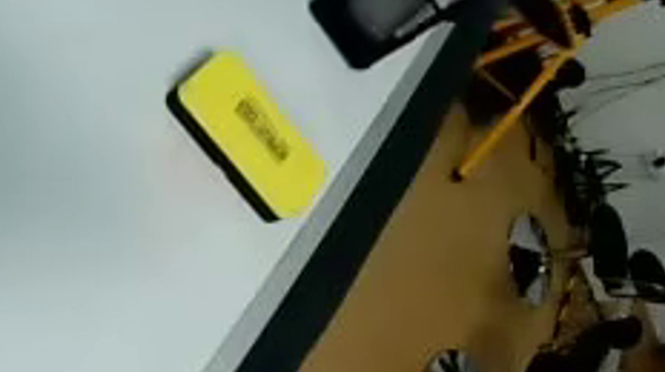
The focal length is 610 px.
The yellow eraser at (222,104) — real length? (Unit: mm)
110 mm.

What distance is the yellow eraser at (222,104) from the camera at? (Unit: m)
Maybe 0.361 m.

